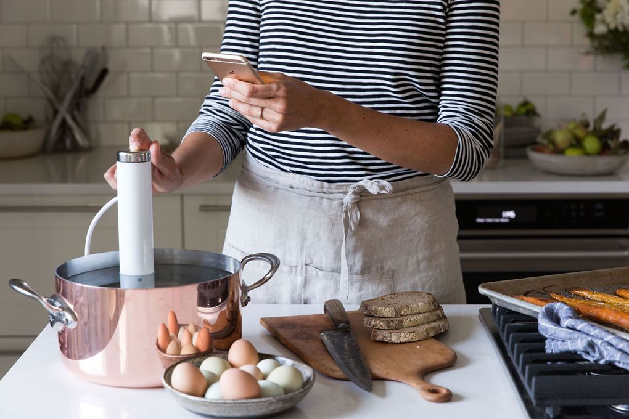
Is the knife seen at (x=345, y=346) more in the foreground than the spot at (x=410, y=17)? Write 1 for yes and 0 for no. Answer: 1
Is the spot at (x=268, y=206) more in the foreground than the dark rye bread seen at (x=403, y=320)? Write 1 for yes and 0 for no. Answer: 0
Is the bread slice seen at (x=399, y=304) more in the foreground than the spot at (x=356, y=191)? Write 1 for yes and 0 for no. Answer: 1
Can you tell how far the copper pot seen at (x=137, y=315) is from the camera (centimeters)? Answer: approximately 147 centimeters
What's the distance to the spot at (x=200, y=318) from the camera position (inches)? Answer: approximately 59 inches
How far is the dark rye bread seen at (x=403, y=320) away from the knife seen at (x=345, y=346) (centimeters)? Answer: approximately 11 centimeters
